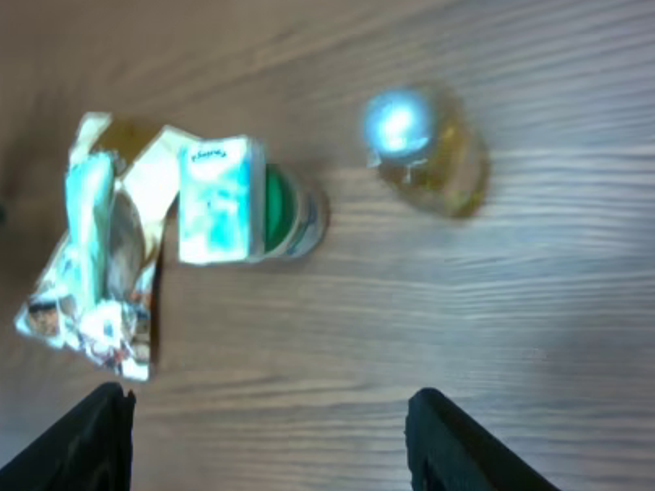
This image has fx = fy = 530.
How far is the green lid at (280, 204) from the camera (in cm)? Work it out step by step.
Actual span ≈ 4.6 cm
Opposite edges: (280, 244), (281, 174)
Apparent span = √((281 − 280)² + (244 − 174)²) = 70 px
Depth = focal length × actual span ÷ apparent span = 530 × 4.6 ÷ 70 = 34.8 cm
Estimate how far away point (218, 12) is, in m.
0.472
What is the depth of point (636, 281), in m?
0.315
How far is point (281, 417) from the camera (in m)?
0.412
